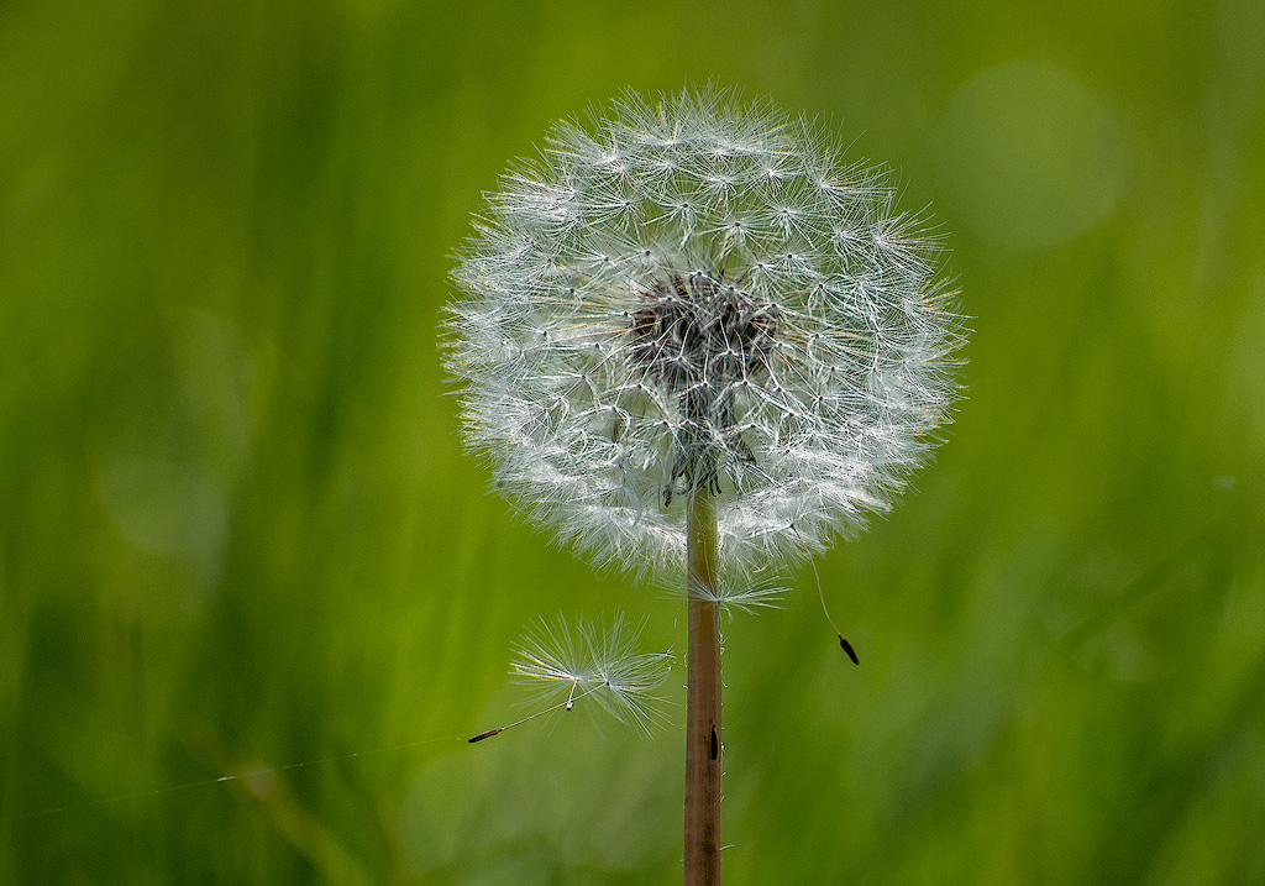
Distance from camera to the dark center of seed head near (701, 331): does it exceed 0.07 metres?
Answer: Yes.
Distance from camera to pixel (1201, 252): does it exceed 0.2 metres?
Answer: No.
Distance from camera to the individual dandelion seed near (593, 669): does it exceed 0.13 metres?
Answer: No.
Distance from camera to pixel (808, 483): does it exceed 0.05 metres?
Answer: Yes.
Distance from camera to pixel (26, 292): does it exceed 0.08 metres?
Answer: Yes.
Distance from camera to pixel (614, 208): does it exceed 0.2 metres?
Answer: No.
